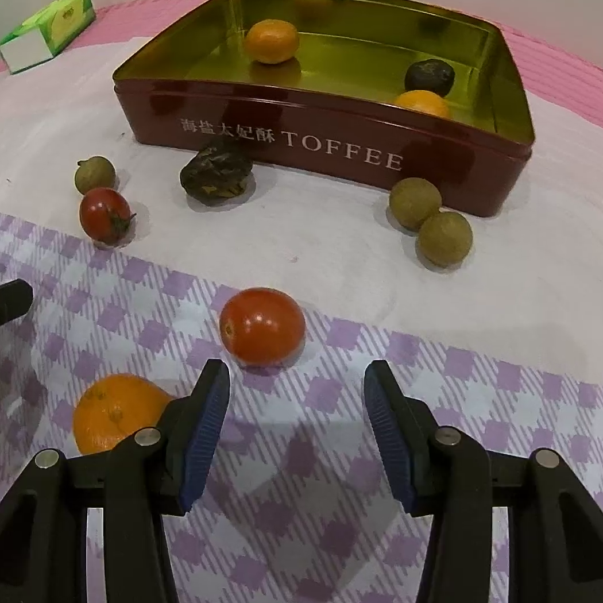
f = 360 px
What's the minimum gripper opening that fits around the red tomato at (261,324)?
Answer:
3.1 cm
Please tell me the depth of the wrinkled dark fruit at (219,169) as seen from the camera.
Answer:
15.6 cm
